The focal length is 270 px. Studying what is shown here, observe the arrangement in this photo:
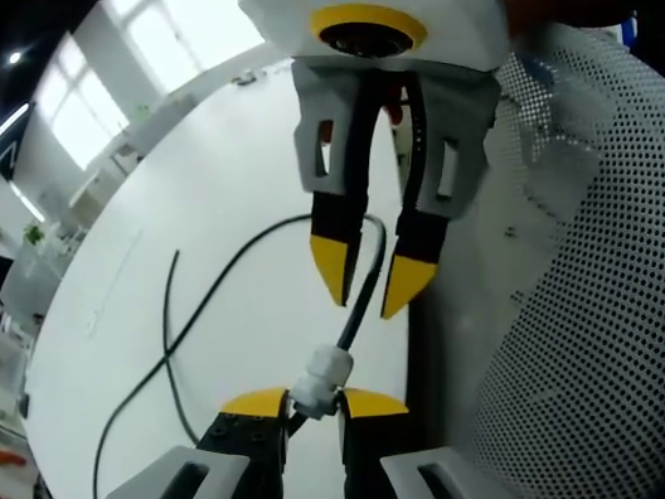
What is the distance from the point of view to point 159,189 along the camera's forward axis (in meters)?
0.640

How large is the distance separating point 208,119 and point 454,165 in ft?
3.876

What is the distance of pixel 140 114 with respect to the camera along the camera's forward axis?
6.492 feet

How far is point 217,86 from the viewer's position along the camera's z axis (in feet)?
6.308

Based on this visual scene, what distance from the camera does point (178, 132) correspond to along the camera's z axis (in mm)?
1072

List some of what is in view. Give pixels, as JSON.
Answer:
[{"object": "white cable gland", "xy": [321, 378]}]

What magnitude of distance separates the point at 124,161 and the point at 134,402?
327.9cm

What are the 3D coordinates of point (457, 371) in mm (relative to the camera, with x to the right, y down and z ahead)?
(105, 97, 184)

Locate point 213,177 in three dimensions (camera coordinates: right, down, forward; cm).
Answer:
(-26.0, -16.5, 53.4)

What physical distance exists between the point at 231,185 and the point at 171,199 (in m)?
0.205

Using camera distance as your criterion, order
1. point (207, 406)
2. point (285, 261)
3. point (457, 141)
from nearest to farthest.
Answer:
point (457, 141), point (207, 406), point (285, 261)

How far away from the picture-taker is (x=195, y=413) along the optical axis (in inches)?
8.53

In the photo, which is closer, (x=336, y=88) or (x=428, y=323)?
(x=336, y=88)

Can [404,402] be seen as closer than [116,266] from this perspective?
Yes

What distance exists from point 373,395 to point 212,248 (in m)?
0.349

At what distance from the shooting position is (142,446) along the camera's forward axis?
0.196 meters

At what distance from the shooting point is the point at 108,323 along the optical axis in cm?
35.6

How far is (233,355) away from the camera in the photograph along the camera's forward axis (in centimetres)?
25.1
